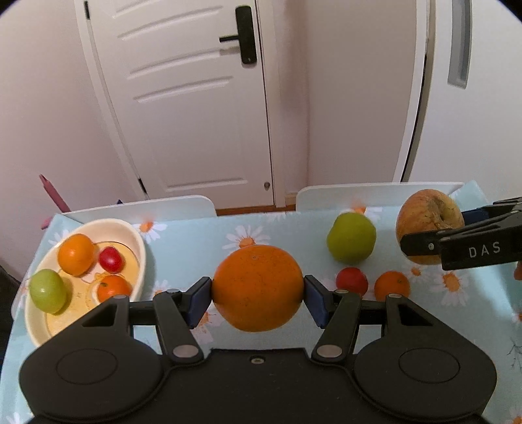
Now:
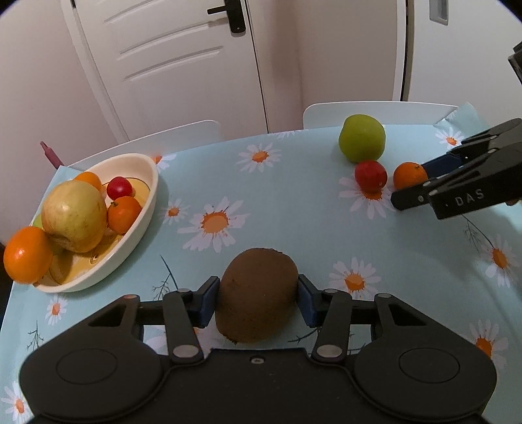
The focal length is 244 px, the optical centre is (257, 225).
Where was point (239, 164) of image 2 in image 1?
[226, 249]
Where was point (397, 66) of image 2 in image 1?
[405, 136]
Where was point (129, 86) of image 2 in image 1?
[136, 108]
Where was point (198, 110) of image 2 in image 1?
[203, 139]
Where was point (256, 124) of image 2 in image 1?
[260, 158]
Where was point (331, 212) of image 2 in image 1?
[305, 319]
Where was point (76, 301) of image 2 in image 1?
hidden
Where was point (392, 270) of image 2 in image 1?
hidden
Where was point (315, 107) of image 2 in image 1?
[310, 190]
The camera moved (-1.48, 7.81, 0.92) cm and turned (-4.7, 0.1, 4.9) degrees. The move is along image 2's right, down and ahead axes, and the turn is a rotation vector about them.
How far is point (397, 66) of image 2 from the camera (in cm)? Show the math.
Same point in image 1: (405, 136)
Lens distortion: too large to triangulate
Depth: about 28.3 cm
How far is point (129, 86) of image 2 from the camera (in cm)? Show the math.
Same point in image 1: (136, 108)
Lens distortion: too large to triangulate
Depth: about 92.8 cm
